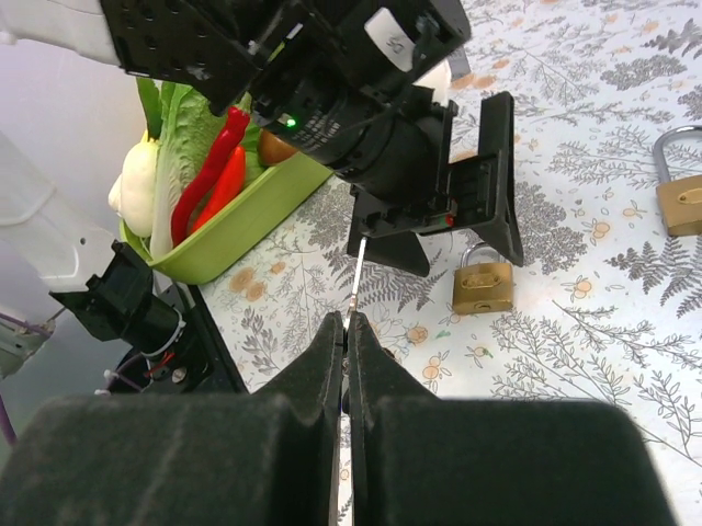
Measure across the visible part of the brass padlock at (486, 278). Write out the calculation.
Actual size ~ 4.7 cm
Edge pixels: (454, 278), (512, 278)
Apparent size = 512 - 454 = 58 px
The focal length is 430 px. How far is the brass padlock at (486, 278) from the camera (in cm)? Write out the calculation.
Depth = focal length * actual size / apparent size = 430 * 4.7 / 58 = 34.8 cm
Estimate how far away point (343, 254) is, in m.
0.48
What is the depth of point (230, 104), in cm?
21.9
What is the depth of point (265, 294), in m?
0.51
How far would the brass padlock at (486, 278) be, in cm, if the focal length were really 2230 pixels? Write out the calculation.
Depth = focal length * actual size / apparent size = 2230 * 4.7 / 58 = 180.7 cm
